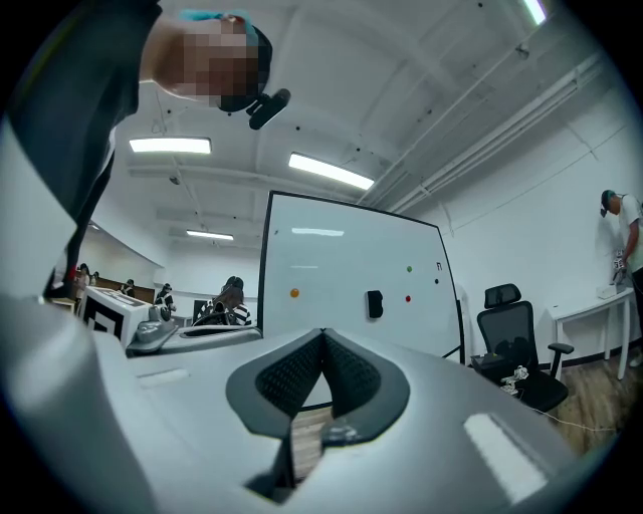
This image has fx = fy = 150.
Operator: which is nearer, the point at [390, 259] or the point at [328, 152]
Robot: Between the point at [390, 259] and the point at [328, 152], the one more in the foreground is the point at [390, 259].
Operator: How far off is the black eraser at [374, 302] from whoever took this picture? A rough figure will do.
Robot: The distance between the lens and the black eraser at [374, 302] is 2 feet.
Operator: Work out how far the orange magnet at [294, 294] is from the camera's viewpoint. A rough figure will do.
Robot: The z-distance from the camera to the orange magnet at [294, 294] is 2 feet.
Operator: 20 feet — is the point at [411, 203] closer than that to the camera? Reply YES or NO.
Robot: YES.
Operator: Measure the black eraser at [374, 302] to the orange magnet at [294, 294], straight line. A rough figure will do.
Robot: The estimated distance from the orange magnet at [294, 294] to the black eraser at [374, 302] is 1 foot.
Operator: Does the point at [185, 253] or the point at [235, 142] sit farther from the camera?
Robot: Of the point at [185, 253] and the point at [235, 142], the more remote from the camera is the point at [185, 253].
